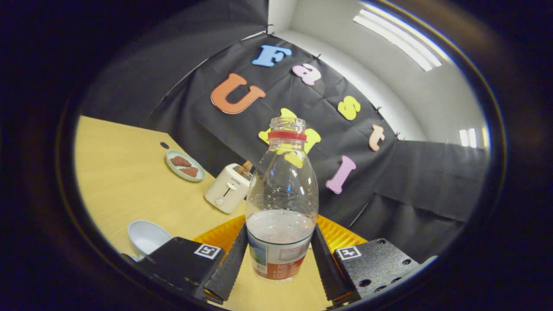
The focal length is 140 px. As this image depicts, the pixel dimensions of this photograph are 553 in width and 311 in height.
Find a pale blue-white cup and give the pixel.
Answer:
(147, 236)

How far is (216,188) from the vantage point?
16.15 inches

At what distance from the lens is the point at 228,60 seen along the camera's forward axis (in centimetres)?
73.0

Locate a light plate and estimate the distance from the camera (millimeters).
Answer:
[185, 166], 491 millimeters

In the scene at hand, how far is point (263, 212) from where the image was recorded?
95 millimetres

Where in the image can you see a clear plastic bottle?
(281, 203)

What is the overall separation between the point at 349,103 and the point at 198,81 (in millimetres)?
1185

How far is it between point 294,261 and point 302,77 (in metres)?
1.17

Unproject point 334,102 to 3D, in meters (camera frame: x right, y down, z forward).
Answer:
(0.419, -0.523, 0.964)

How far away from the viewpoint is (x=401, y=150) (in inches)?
41.17

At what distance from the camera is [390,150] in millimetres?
1108

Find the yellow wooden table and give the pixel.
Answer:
(125,172)

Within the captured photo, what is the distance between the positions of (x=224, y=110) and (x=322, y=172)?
2.555 ft

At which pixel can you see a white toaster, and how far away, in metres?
[227,188], 0.413 metres

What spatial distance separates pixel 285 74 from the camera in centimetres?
86.4

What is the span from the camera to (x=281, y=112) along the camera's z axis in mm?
862

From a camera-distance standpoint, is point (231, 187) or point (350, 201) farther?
point (350, 201)

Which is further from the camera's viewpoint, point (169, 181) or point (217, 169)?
point (217, 169)

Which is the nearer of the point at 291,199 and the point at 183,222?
the point at 291,199

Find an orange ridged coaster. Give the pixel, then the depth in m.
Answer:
(216,236), 0.086 m

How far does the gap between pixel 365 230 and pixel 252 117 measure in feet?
4.11

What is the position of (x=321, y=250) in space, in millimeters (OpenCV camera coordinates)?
(29, 74, 80)

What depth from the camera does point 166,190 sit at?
304 mm
